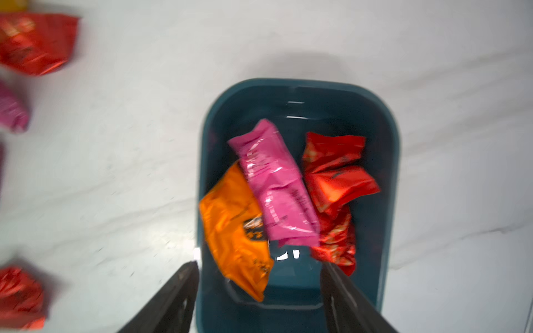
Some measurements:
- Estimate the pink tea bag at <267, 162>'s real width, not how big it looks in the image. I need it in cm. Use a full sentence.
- For the pink tea bag at <267, 162>, the width is 4.3 cm.
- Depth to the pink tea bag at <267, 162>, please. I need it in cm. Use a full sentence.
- The estimated depth of the pink tea bag at <267, 162> from the camera is 16.1 cm.
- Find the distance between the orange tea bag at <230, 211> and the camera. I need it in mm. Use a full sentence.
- The orange tea bag at <230, 211> is at a depth of 150 mm.
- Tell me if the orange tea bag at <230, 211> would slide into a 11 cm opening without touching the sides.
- Yes
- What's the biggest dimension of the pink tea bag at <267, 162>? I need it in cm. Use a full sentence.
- The actual length of the pink tea bag at <267, 162> is close to 10.8 cm.
